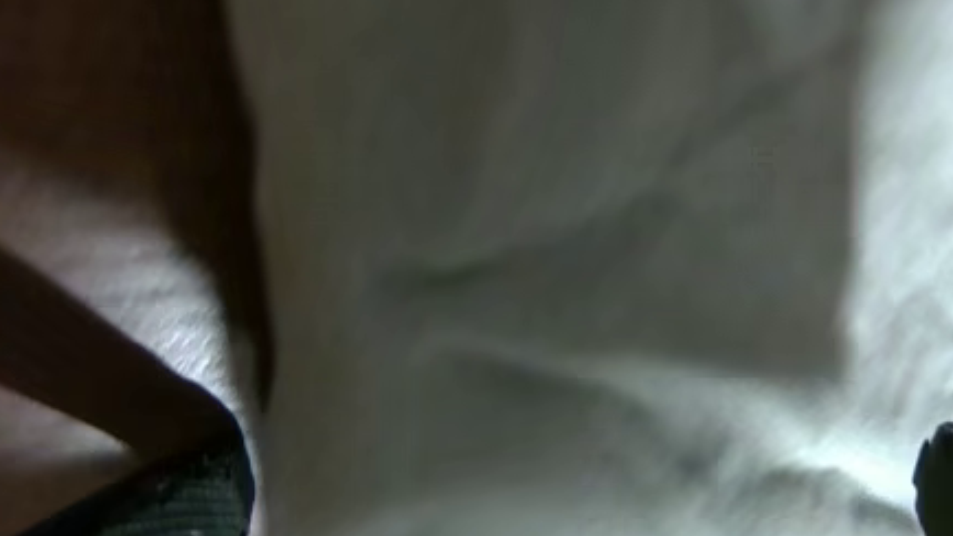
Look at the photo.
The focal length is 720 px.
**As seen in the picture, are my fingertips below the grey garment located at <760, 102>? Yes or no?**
Yes.

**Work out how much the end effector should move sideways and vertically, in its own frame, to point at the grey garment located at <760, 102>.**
Right: 1.3 inches, up: 1.4 inches.

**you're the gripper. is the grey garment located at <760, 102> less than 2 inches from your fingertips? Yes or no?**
No.

